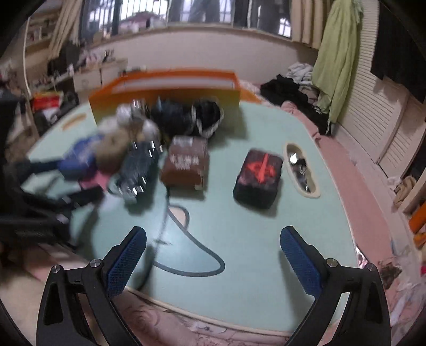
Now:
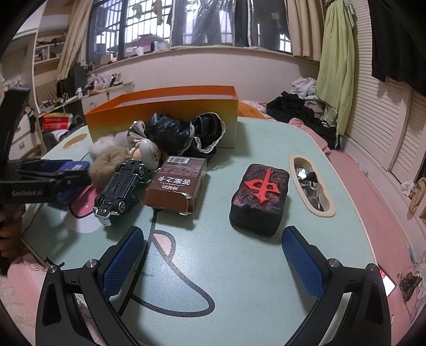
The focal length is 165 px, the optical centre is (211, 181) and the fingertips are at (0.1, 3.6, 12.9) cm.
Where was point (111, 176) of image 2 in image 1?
[124, 158]
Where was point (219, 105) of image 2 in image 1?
[221, 93]
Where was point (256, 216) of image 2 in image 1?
[256, 194]
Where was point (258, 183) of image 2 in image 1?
[257, 167]
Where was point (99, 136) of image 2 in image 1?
[101, 117]
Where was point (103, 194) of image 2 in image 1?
[123, 174]
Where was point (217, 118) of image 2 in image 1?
[216, 105]
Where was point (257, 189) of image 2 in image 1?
[257, 171]
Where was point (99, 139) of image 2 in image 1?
[102, 121]
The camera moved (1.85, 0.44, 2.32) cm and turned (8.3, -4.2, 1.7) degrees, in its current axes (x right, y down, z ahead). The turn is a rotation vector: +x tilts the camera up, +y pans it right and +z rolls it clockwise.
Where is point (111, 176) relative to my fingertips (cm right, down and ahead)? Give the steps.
Match in image 1: (124, 158)
Lens distortion: too large to triangulate
Depth ≈ 14.6 cm
Right of the camera ≈ -10.2 cm
Down from the camera ≈ -0.4 cm
From the fingertips = (right, down, depth) − fingertips = (-10.2, -0.4, 14.6) − (0.1, 3.6, 12.9) = (-10.3, -4.0, 1.7) cm
Between the fingers? no
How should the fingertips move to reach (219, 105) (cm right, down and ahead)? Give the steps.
Match in image 1: (221, 93)
Lens distortion: too large to triangulate
Depth ≈ 18.0 cm
Right of the camera ≈ 0.9 cm
Down from the camera ≈ -9.0 cm
From the fingertips = (right, down, depth) − fingertips = (0.9, -9.0, 18.0) − (0.1, 3.6, 12.9) = (0.8, -12.6, 5.1) cm
Between the fingers? no
